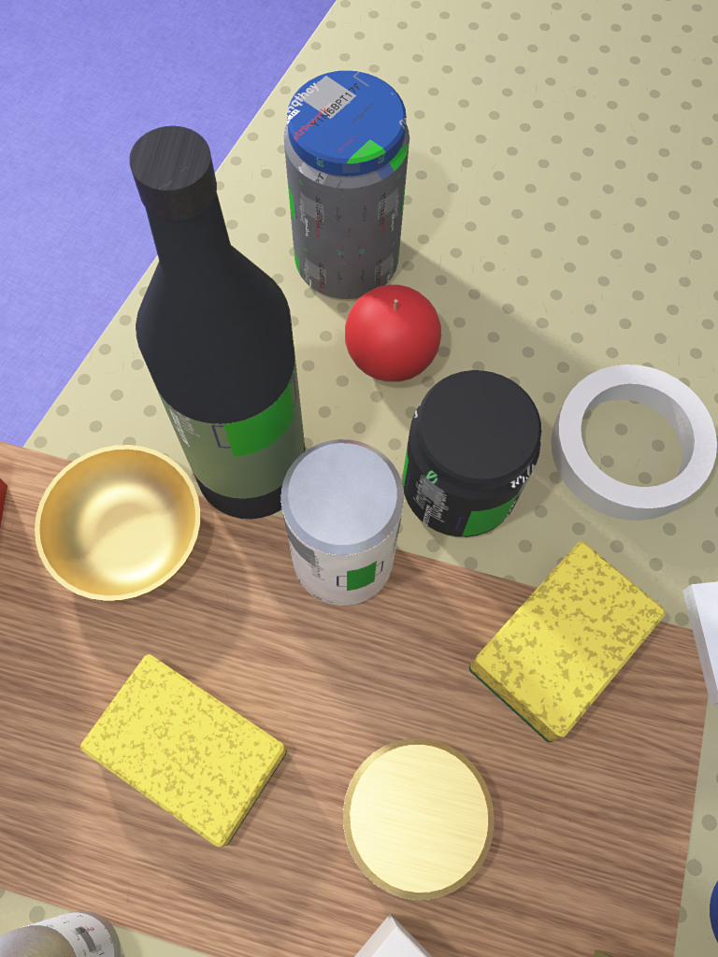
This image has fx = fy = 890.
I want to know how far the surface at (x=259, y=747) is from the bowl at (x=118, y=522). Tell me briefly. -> Around 17.9 centimetres.
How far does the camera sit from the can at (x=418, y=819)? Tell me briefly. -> Close to 49.3 centimetres.
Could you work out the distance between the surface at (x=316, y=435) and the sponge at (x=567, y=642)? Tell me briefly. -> My estimate is 21.8 centimetres.
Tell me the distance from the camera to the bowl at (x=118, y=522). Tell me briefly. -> It's about 58.7 centimetres away.
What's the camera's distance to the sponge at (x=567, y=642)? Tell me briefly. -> About 52.9 centimetres.
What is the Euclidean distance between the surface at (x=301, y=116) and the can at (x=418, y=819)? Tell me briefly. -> About 41.5 centimetres apart.
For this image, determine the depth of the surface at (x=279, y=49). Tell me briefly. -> It's roughly 155.6 centimetres from the lens.
